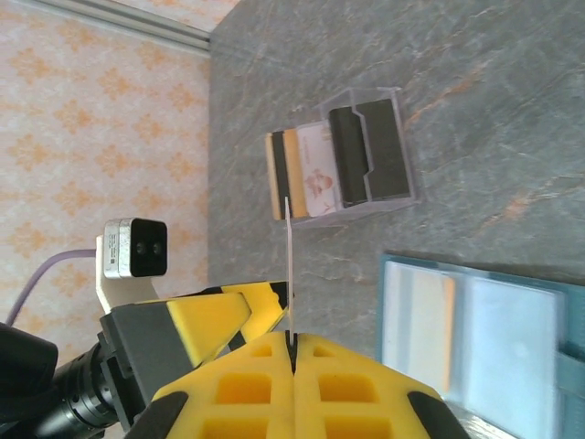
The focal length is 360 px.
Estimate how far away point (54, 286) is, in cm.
60.9
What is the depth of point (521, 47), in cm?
23.3
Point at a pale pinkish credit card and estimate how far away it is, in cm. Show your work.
Position in the image: (315, 144)
Opposite edges: (312, 124), (325, 213)
Apparent size = sqrt((325 - 312)**2 + (213 - 124)**2) = 90 px
Actual size ~ 8.6 cm
Distance from the camera = focal length * actual size / apparent size = 360 * 8.6 / 90 = 34.4 cm
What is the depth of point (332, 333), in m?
0.385
